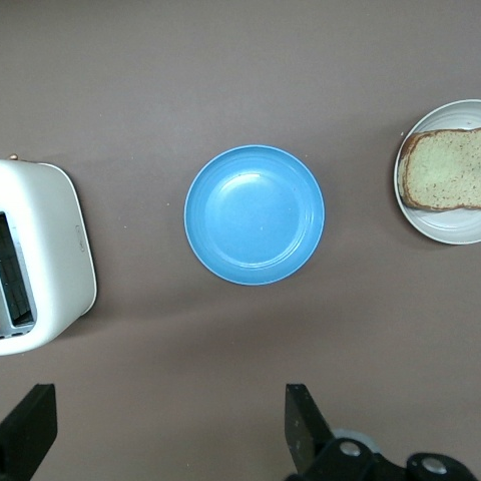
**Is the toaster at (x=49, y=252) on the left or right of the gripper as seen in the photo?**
Left

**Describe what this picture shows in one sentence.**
A top-down view of a gray-brown surface with a white toaster on the left, an empty blue plate in the middle and a white plate holding bread on the right, with black gripper parts at the bottom edge.

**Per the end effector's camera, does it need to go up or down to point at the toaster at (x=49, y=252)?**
Up

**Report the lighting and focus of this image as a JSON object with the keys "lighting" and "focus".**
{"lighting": "soft and fairly even, with faint shadows", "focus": "mostly sharp"}

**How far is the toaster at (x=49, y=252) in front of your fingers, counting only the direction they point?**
28.2 cm

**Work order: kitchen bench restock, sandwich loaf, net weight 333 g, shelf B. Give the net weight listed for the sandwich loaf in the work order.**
333 g

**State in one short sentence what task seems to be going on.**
A gripper seems to be set up for handling bread, perhaps moving it between the plates and the toaster.

